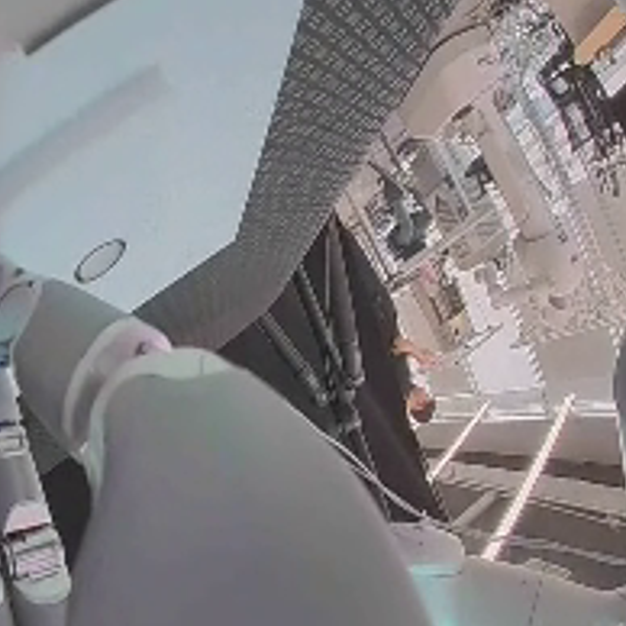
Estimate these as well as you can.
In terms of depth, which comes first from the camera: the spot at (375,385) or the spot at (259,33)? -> The spot at (259,33).
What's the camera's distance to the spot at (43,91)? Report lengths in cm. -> 7.7 cm.
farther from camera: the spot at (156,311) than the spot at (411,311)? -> Nope.
